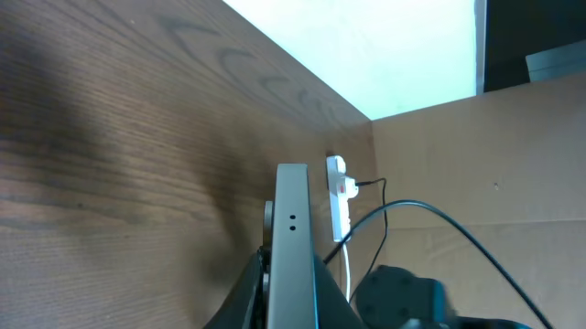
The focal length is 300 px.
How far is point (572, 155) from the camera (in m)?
0.81
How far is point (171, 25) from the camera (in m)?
0.38
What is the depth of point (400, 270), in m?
0.24
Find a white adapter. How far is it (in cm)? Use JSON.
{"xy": [342, 187], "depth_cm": 68.5}
